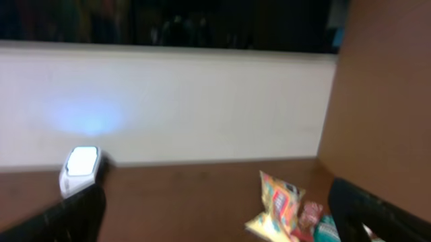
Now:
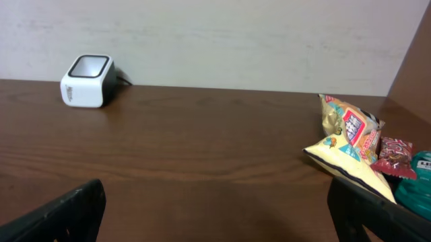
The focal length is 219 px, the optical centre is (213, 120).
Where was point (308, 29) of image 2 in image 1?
[251, 116]
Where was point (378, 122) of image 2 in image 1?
[299, 193]
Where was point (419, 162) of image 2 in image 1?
[321, 225]
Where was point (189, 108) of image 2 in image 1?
[165, 187]
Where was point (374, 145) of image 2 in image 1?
[295, 214]
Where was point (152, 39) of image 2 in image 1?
[133, 130]
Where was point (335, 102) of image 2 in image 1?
[269, 182]
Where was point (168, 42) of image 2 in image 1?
[146, 132]
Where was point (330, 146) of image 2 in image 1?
[261, 223]
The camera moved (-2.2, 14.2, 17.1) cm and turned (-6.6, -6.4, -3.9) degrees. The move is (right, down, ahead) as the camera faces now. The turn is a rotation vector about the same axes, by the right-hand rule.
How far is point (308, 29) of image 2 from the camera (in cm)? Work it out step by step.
Same point in image 1: (251, 116)
Lens distortion: small
With the camera's turn undone = (251, 116) rotated by (6.6, 6.4, 3.9) degrees = (278, 94)
Parallax in y = 94 - 29 = 65 px
Pixels from centre = 94 - 120 = -26 px
Depth = (focal length * move down - pixels from centre * move ahead) / parallax = (219 * 14.2 - (-26) * 17.1) / 65 = (3109.8 - (-444.6)) / 65 = 3554.4 / 65 = 54.7 cm
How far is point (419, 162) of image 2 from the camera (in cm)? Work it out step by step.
Same point in image 1: (321, 225)
Lens distortion: small
With the camera's turn undone = (321, 225) rotated by (6.6, 6.4, 3.9) degrees = (340, 209)
Parallax in x = 340 - 419 = -79 px
Pixels from centre = 340 - 213 = 127 px
Depth = (focal length * move right - pixels from centre * move ahead) / parallax = (219 * (-2.2) - 127 * 17.1) / (-79) = (-481.8 - 2171.7) / (-79) = -2653.5 / (-79) = 33.6 cm
